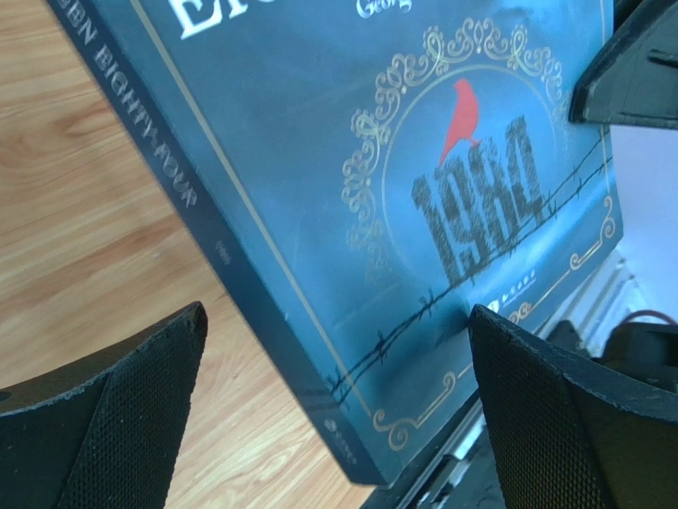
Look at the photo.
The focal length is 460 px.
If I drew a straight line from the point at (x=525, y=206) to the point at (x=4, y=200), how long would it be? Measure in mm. around 309 mm
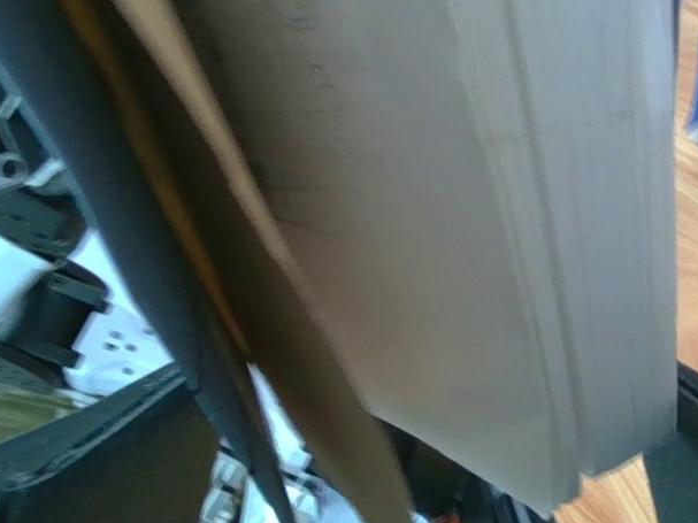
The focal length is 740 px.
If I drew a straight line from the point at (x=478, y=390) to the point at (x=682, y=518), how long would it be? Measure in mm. around 42 mm
